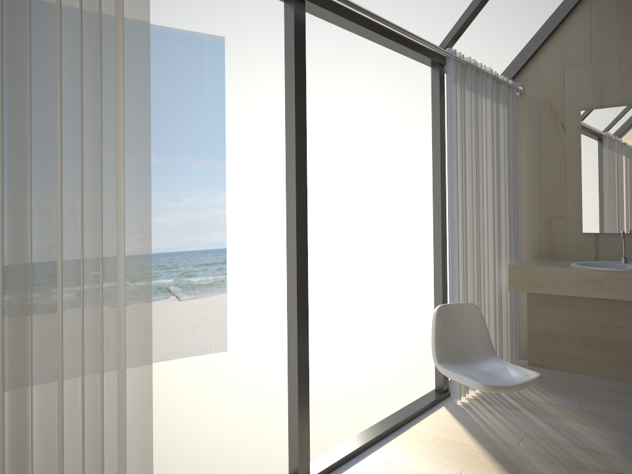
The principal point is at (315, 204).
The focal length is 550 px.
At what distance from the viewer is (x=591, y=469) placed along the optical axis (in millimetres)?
2414

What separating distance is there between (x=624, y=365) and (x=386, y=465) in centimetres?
209

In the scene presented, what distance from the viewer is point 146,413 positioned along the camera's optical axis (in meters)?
1.54

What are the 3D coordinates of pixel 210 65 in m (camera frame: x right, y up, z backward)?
(-2.59, 3.43, -13.47)

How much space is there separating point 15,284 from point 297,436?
4.53ft

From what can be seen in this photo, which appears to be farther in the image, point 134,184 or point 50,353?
point 134,184

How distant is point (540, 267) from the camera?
3.58 metres

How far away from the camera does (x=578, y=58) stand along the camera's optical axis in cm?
393

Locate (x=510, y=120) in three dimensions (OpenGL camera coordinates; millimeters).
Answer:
(1422, 617, -4003)

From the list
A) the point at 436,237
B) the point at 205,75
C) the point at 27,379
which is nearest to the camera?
the point at 27,379

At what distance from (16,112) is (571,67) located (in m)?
3.77

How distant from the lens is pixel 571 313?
383 centimetres

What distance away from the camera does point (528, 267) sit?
11.9 ft

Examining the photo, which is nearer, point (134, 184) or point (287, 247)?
point (134, 184)

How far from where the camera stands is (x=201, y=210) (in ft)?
43.6

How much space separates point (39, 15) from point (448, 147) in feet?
7.76

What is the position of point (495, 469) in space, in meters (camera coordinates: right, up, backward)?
(0.80, -1.18, -2.42)

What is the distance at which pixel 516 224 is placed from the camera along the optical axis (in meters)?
4.04

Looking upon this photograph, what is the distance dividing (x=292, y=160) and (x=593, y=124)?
2.61 meters

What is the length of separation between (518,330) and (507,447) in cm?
152

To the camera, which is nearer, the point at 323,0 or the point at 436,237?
the point at 323,0

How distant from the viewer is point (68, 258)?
4.60ft

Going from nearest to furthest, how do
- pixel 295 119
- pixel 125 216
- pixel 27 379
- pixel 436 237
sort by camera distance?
1. pixel 27 379
2. pixel 125 216
3. pixel 295 119
4. pixel 436 237
